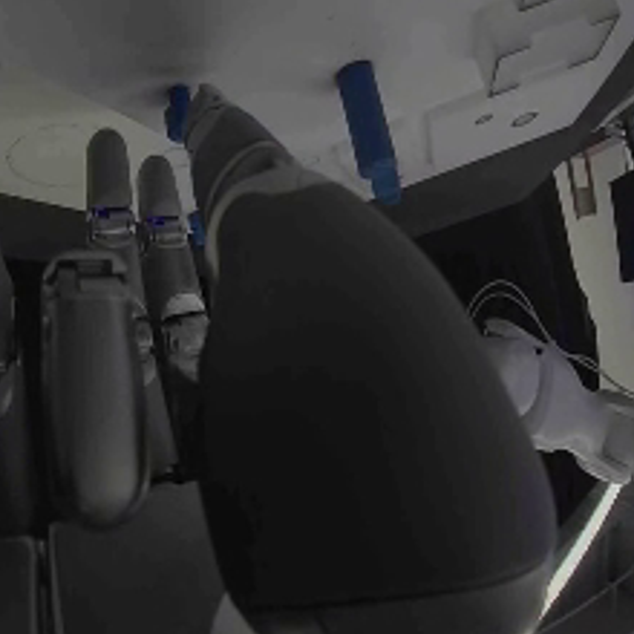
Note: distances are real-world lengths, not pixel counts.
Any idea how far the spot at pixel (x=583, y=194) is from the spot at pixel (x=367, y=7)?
297.5 centimeters
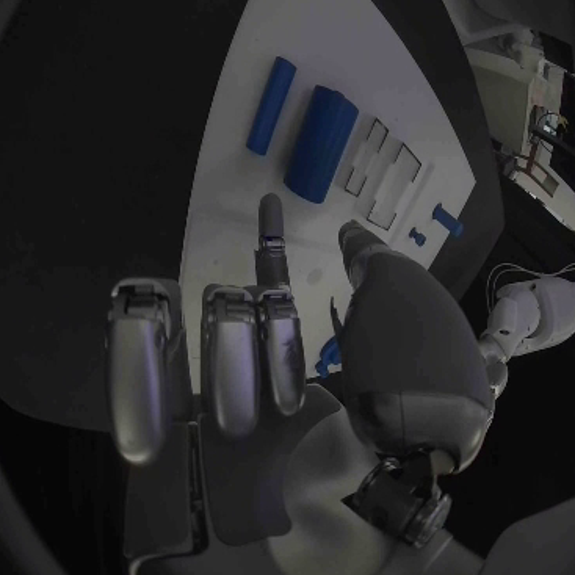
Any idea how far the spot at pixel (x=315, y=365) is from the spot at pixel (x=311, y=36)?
34.3 centimeters
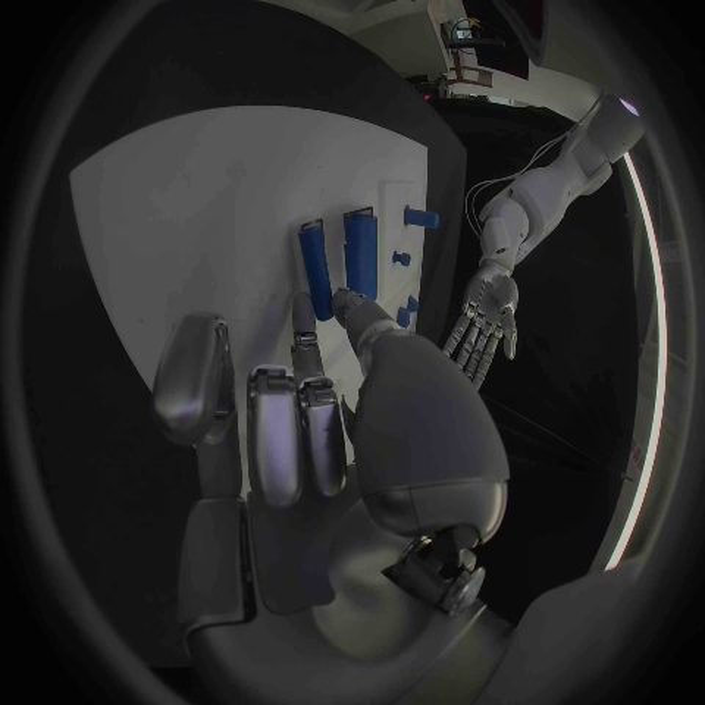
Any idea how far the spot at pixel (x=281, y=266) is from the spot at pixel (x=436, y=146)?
36.3 centimeters
